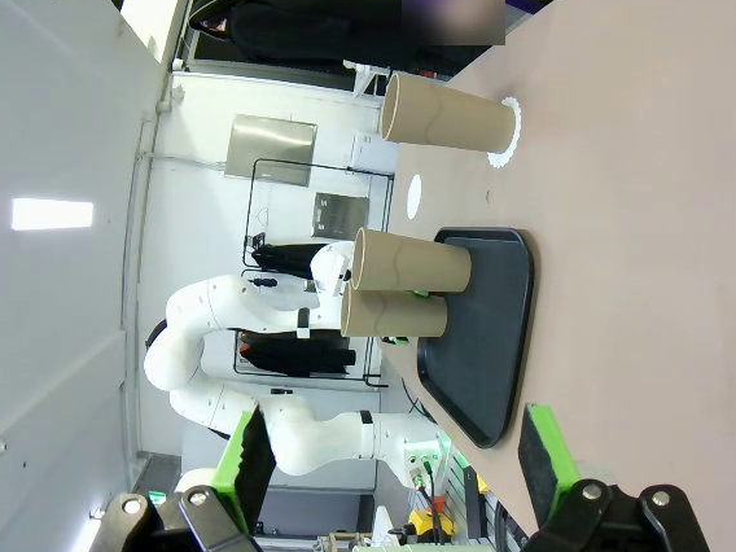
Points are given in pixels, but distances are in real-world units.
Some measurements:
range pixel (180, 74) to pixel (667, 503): 470 cm
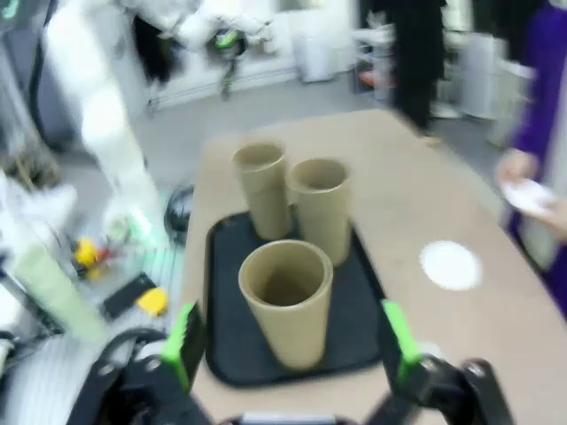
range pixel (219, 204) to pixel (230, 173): 12 cm
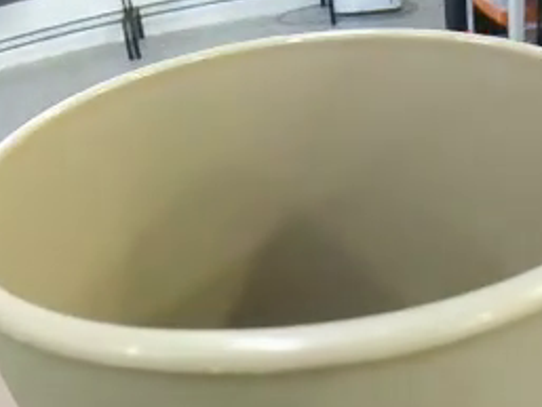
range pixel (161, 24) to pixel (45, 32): 60 cm
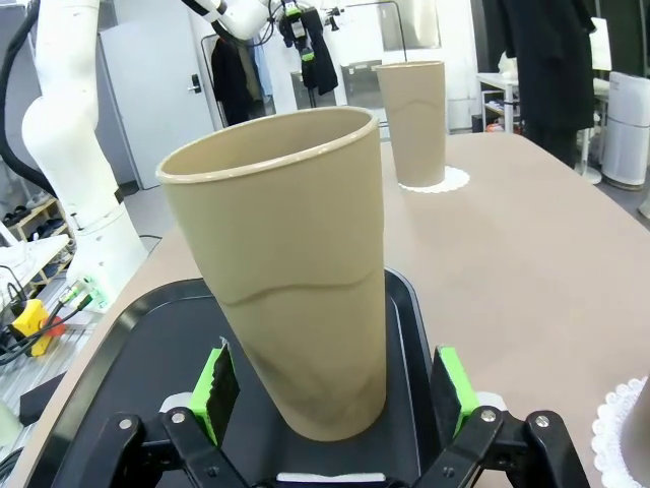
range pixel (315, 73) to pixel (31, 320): 326 cm
